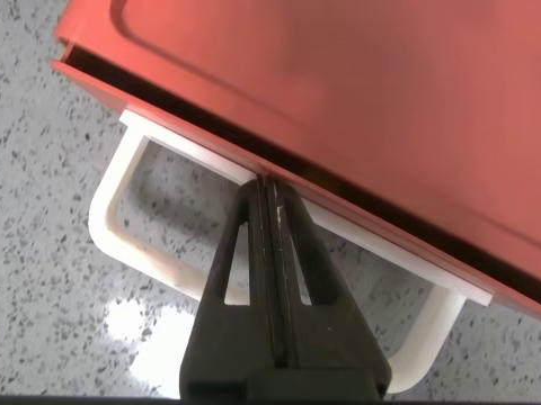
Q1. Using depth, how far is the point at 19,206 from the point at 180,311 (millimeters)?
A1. 99 millimeters

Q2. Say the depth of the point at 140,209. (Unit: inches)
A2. 7 inches

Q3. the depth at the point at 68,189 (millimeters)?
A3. 178 millimeters

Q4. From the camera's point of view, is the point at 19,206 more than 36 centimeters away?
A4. no

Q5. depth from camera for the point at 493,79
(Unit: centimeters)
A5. 12 centimeters

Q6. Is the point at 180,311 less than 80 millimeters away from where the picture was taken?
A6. no

